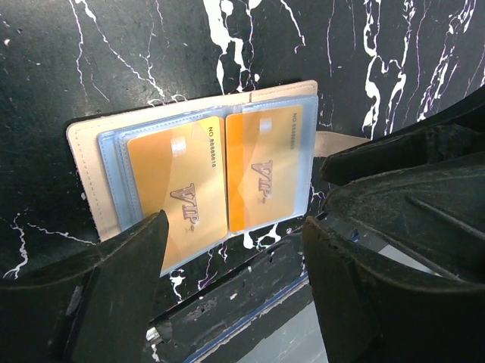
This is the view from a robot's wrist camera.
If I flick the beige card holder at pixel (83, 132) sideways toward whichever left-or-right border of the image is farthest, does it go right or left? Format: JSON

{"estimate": "right"}

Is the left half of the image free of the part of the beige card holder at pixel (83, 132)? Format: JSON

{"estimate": "no"}

